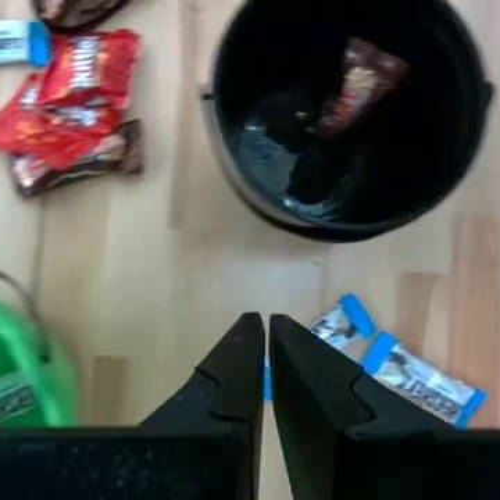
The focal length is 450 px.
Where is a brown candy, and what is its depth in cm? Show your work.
Pixel: (115, 157)
Edge pixels: (16, 183), (142, 145)
Size in the image = sqrt((142 - 16)^2 + (183 - 145)^2) = 132 px
Physical size ≈ 9.2 cm
Depth = focal length * physical size / size in the image = 450 * 9.2 / 132 = 31.4 cm
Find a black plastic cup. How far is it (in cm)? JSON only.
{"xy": [368, 179], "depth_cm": 34.2}
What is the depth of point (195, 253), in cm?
33.4
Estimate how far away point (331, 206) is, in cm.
34.1
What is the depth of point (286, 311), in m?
0.336
